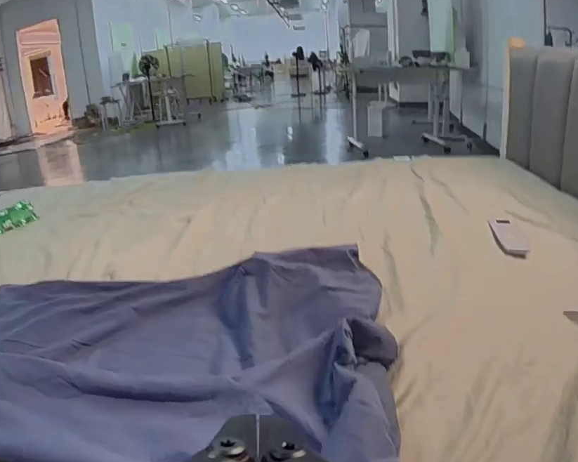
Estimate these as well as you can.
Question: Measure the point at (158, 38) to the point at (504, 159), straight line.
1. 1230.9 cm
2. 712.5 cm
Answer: 2.

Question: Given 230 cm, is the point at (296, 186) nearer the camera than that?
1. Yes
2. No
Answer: 1.

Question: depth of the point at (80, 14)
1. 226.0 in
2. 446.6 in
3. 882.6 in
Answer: 1.

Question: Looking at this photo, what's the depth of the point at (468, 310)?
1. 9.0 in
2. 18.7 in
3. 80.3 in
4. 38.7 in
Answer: 2.

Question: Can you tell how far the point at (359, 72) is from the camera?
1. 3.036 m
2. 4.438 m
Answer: 1.

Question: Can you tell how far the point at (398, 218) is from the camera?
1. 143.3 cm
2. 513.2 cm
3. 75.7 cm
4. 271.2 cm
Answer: 3.

